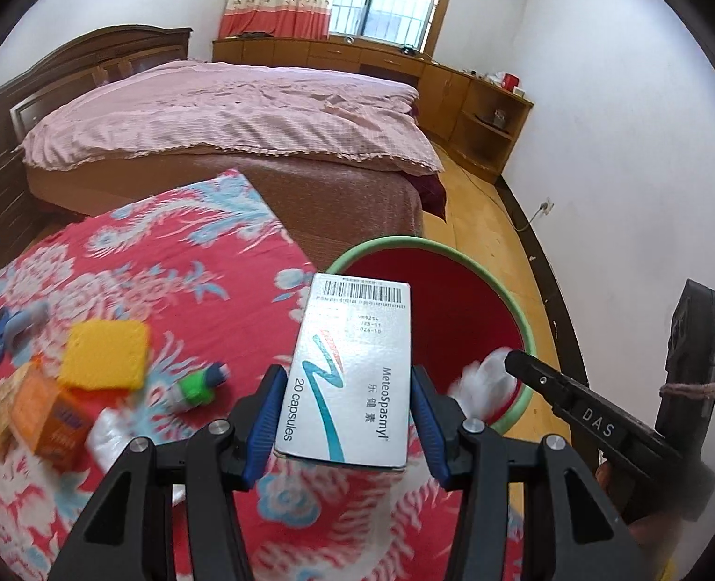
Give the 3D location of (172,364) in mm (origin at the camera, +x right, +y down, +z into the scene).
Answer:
(-129, 51, 166)

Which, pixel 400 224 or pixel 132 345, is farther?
pixel 400 224

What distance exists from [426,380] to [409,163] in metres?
0.614

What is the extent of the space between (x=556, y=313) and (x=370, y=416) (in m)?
1.366

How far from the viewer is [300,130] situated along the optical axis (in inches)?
24.70

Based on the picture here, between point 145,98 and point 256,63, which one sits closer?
point 145,98

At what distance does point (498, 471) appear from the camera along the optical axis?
0.056 m

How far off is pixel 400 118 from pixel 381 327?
0.768 m

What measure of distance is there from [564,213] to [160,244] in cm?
161.8

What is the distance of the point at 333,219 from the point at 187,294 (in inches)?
20.08

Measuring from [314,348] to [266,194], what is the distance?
631 mm

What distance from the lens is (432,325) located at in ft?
1.412

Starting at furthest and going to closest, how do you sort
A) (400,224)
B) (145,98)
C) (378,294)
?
1. (145,98)
2. (400,224)
3. (378,294)

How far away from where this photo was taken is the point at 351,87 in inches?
47.52

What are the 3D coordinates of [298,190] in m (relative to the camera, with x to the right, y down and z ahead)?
(-0.139, -0.238, 0.641)

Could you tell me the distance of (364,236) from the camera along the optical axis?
2.308 ft

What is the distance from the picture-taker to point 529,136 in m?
1.587

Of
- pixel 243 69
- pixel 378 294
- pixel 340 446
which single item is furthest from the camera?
pixel 243 69

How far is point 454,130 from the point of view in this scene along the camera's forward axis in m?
2.200

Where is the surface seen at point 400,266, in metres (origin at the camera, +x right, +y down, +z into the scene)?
(0.054, -0.030, 0.358)

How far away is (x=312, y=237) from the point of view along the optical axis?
711mm

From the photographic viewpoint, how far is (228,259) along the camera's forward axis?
240mm

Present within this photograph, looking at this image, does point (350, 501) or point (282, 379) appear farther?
point (350, 501)
